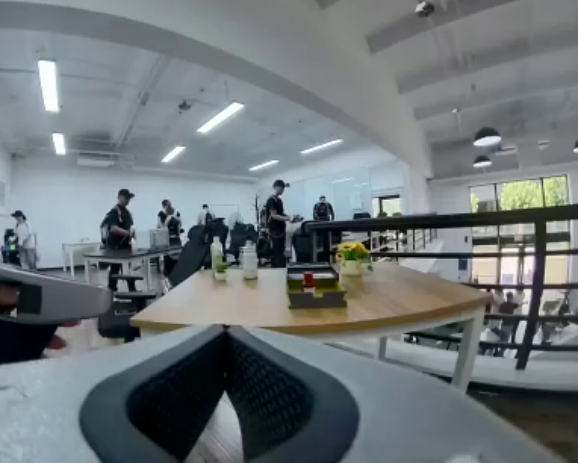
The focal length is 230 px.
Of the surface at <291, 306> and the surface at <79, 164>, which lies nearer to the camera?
The surface at <291, 306>.

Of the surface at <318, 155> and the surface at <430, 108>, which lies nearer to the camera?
The surface at <430, 108>.

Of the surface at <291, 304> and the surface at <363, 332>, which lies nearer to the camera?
The surface at <363, 332>.

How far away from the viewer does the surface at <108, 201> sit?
4.60 m.

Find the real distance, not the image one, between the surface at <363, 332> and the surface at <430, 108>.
5.82 m.

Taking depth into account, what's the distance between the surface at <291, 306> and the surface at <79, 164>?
6.35 m.

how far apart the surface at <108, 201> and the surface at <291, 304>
6.05 m.

